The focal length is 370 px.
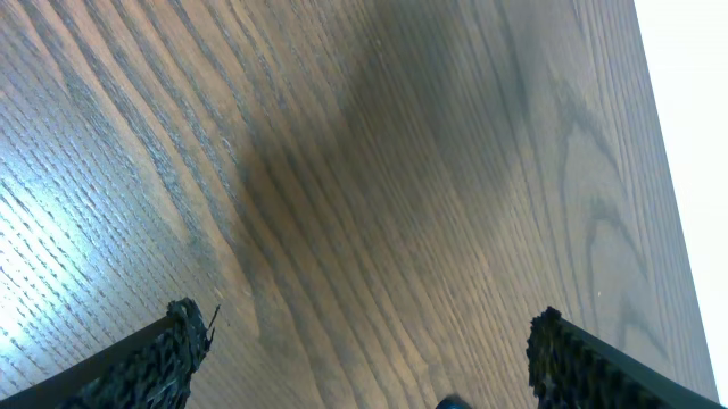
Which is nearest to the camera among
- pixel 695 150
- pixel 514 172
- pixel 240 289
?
pixel 240 289

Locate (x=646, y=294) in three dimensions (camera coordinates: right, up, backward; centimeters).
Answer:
(25.9, -8.3, -33.8)

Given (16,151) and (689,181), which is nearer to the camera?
(16,151)

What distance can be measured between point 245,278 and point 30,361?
0.289 ft

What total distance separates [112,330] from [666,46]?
40.1 centimetres

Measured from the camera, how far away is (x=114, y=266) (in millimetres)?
157

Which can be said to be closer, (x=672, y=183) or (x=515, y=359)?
(x=515, y=359)

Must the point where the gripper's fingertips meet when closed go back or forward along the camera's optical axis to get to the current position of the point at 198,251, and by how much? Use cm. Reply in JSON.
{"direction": "forward", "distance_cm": 7.6}

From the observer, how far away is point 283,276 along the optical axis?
7.49 inches

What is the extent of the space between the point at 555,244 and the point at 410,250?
0.13 m

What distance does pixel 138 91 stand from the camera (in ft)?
0.50

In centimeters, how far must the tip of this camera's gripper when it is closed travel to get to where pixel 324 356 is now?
12.4

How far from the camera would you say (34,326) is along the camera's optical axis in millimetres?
148

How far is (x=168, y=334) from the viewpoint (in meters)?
0.09

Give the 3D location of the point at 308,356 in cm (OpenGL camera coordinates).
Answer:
(-3.2, -8.3, -20.2)

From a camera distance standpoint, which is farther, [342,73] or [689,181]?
[689,181]

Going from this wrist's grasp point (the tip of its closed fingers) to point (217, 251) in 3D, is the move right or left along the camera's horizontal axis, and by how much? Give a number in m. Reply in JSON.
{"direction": "left", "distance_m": 0.070}

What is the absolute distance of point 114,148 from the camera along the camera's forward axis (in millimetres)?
152

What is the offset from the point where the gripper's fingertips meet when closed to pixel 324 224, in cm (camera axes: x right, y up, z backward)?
(-2.1, 2.4, -10.1)

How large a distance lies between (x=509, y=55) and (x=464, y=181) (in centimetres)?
8.6

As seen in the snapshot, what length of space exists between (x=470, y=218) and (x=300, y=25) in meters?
0.15

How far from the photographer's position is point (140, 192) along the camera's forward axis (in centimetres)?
15.8

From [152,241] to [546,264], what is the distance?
0.26 m

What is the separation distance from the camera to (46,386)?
0.06 metres

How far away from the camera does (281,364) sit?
195mm

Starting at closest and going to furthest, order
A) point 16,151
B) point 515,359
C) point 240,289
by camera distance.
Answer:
point 16,151, point 240,289, point 515,359

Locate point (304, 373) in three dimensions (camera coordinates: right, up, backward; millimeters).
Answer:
(-34, -92, -202)
